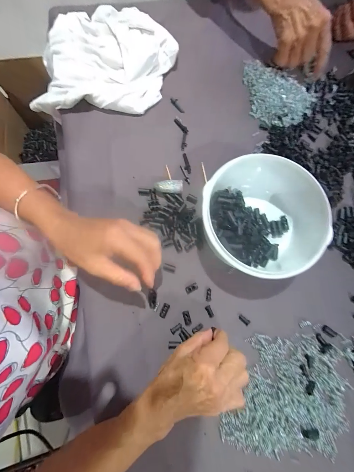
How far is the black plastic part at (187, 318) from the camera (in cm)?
30.0
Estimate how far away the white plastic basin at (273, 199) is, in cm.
29.6
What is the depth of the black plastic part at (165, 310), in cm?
30.0
